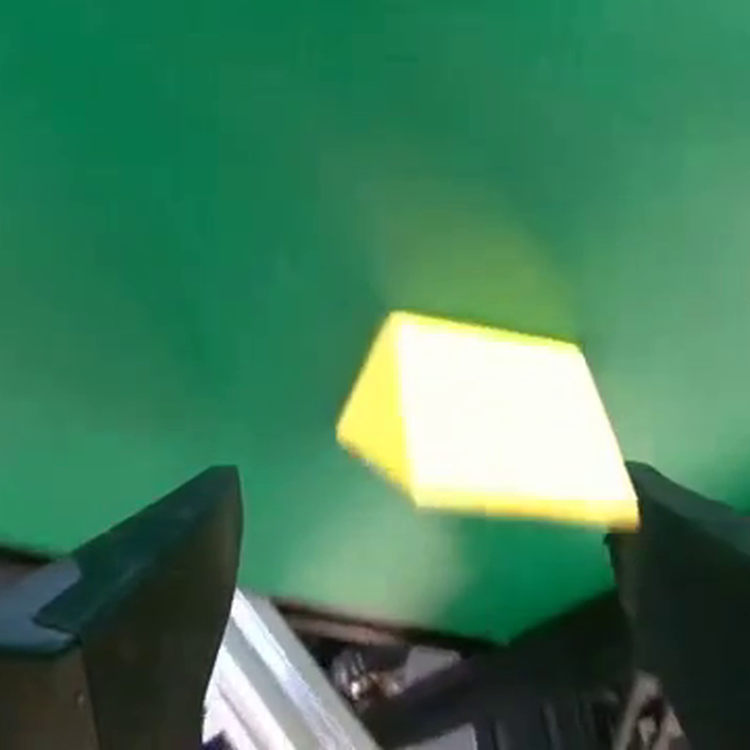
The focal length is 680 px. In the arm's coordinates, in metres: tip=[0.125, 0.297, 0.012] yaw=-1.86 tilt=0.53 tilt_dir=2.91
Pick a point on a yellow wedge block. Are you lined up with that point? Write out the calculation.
Yellow wedge block: pixel (488, 417)
Spot straight below the gripper: (421, 398)
Error right in the picture: about 0.007 m
Error up in the picture: about 0.018 m, ignoring height (the point only appears below the landing spot because of the viewpoint)
Picture right, in the arm's axes = (cos(yaw), sin(yaw)) = (cos(-1.86), sin(-1.86)) = (-0.285, -0.958)
Picture up, in the arm's axes = (-sin(yaw), cos(yaw)) = (0.958, -0.285)
Move = error right * picture right + error up * picture up = 0.007 * (-0.285, -0.958) + 0.018 * (0.958, -0.285) = (0.015, -0.012) m
Goal = tip + move = (0.125, 0.297) + (0.015, -0.012) = (0.140, 0.285) m
Distance to move = sqrt(0.015^2 + (-0.012)^2) = 0.019 m
Lined up (within 0.02 m)? 0.019 < 0.02, so yes
